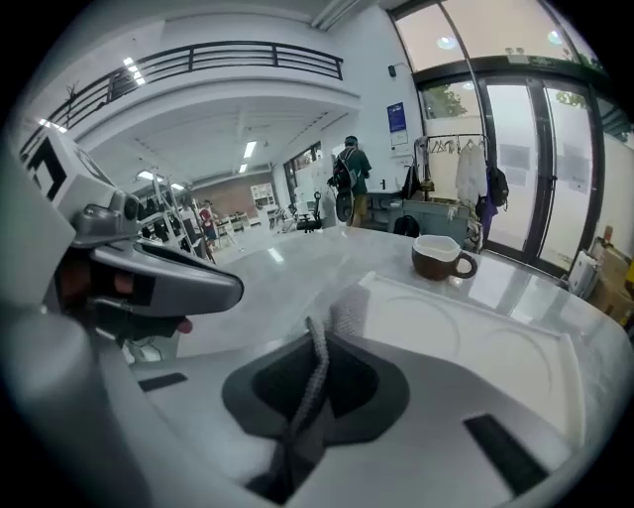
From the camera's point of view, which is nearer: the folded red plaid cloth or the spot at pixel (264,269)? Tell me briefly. This image doesn't seem to have a folded red plaid cloth in it.
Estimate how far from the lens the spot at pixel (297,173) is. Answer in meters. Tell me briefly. The estimated depth of the spot at pixel (297,173) from the camera is 4.55 m.
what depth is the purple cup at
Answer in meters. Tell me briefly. I don't see a purple cup.
